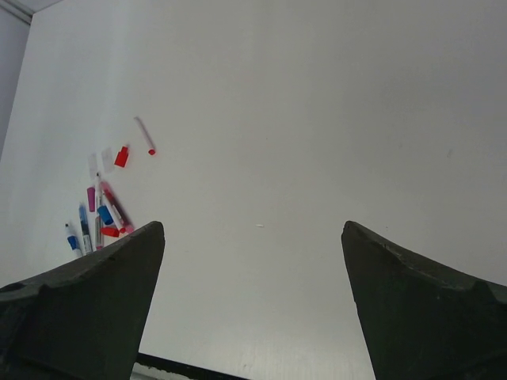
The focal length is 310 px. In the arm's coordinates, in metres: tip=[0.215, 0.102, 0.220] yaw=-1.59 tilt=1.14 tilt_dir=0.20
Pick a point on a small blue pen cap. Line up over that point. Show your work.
Small blue pen cap: at (103, 210)
Where the gripper would land: (336, 240)
Gap right in the image ≈ -0.367 m
Gap up in the image ≈ 0.054 m
Image right, in the arm's axes = (cos(yaw), sin(yaw)) = (cos(-1.59), sin(-1.59)) = (-0.019, -1.000)
Image up, in the arm's axes = (-sin(yaw), cos(yaw)) = (1.000, -0.019)
Move = gap right × image right + gap up × image up = -0.367 × (-0.019, -1.000) + 0.054 × (1.000, -0.019) = (0.061, 0.366) m
Target = tip + move = (0.215, 0.102) + (0.061, 0.366) = (0.276, 0.468) m
Length of the move = √(0.061² + 0.366²) = 0.371 m
Lined up before the move (within 0.02 m)? 0.371 ≥ 0.02, so no
